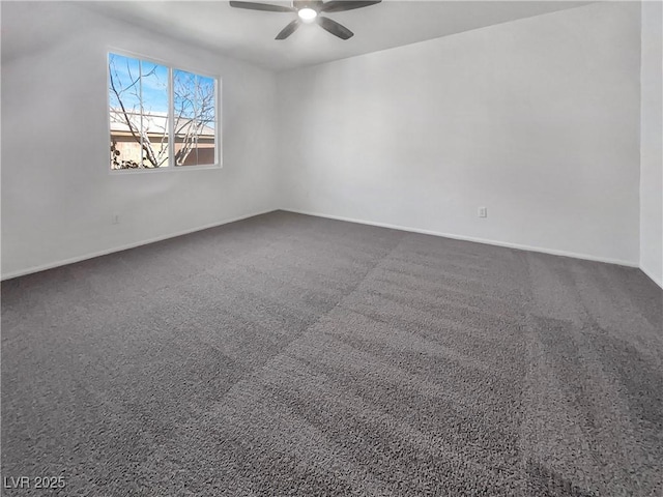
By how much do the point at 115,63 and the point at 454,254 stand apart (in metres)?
4.29

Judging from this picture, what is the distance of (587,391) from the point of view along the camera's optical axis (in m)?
1.60

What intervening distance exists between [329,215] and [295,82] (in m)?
2.32

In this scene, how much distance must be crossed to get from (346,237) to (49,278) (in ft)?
10.2

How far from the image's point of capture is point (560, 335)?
211cm

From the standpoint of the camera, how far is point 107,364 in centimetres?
178

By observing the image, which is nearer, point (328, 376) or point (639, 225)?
point (328, 376)

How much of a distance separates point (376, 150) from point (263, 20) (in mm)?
2201

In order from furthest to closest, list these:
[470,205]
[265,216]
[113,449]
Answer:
[265,216] → [470,205] → [113,449]

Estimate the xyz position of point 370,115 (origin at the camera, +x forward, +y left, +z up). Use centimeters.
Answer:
(491, -57, 195)

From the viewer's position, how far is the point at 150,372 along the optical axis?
5.69 ft

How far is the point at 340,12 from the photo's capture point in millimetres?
3354

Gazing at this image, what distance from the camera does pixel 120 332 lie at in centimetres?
210

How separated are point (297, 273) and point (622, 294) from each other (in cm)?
272

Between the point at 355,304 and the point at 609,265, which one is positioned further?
the point at 609,265

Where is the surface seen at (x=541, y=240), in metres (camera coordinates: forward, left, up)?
(3.87, -2.43, 0.09)

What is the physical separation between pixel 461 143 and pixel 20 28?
14.8 feet

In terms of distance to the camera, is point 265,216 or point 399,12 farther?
point 265,216

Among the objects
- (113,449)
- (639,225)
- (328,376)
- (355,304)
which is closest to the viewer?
(113,449)

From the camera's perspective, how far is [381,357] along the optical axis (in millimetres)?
1883

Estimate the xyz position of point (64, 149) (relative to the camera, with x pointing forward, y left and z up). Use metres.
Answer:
(3.23, 2.58, 0.96)

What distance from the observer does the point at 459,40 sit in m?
4.04

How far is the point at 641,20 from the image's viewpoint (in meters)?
3.09
